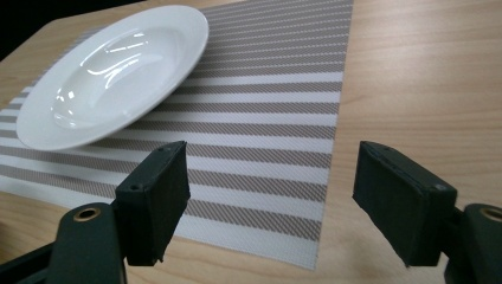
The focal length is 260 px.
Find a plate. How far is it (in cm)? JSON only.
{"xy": [124, 69], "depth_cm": 30.9}
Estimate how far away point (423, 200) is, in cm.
6.6
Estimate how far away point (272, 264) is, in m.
0.14
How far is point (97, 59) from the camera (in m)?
0.31
